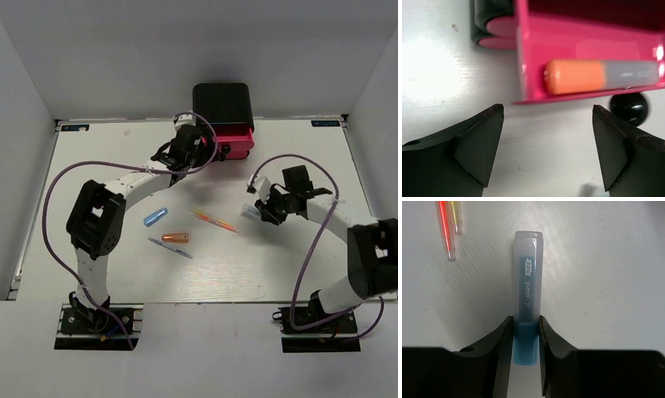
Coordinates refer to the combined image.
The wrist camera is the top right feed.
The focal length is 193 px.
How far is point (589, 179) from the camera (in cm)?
31.0
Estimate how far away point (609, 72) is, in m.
0.144
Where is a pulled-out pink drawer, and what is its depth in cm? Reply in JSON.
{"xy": [597, 41], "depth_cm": 16.4}
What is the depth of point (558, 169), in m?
0.286
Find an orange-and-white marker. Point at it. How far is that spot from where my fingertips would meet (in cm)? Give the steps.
Where the fingertips would meet: pixel (546, 108), depth: about 14.9 cm
Orange-and-white marker: pixel (597, 75), depth: about 13.7 cm
Forward = object depth - fingertip depth = 13.7 - 14.9 = -1.2 cm
Right of the fingertips: about 3.6 cm
Down from the fingertips: about -2.5 cm
Straight-line distance = sqrt(forward^2 + right^2 + down^2) = sqrt((-1.2)^2 + 3.6^2 + (-2.5)^2) = 4.5 cm
